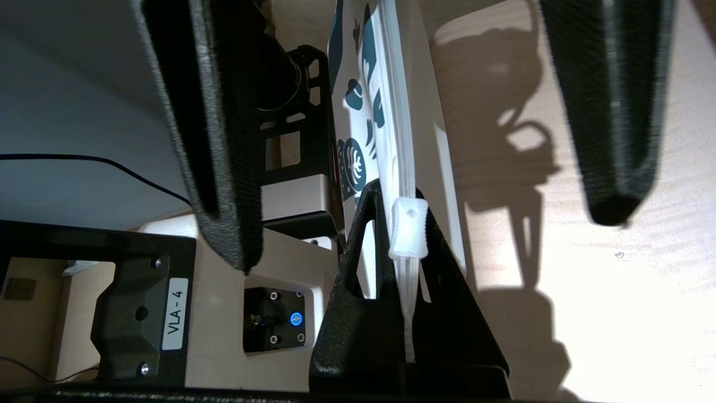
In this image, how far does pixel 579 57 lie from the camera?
70 millimetres

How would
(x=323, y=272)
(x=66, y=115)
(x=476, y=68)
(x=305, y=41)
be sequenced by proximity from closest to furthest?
(x=476, y=68), (x=323, y=272), (x=305, y=41), (x=66, y=115)

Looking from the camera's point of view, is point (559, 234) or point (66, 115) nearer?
point (559, 234)

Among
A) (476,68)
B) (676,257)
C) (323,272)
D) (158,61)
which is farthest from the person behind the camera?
(323,272)

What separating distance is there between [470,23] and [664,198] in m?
0.230

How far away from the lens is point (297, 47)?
0.584 metres

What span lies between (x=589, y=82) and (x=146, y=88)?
0.956 meters

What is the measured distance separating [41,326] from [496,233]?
6.617ft

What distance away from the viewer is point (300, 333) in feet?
1.459

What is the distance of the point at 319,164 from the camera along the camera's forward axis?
0.491 meters

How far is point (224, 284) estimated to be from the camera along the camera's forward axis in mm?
247

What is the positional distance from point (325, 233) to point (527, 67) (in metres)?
0.292

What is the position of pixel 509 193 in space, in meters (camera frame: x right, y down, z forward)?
(0.123, -0.006, 0.294)

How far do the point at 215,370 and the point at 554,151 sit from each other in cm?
29.4

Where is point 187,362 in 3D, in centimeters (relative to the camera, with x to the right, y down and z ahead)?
(-9.8, 9.2, 20.6)

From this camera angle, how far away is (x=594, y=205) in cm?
7.4

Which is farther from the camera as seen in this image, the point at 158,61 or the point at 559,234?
the point at 559,234

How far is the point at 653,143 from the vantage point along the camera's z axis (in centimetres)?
6.7

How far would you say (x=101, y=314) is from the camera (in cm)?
21.3

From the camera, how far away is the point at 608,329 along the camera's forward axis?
242 mm

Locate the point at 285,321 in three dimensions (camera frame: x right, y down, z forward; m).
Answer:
(-0.093, 0.152, 0.457)

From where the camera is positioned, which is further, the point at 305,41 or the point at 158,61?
the point at 305,41

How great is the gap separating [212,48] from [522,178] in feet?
0.911
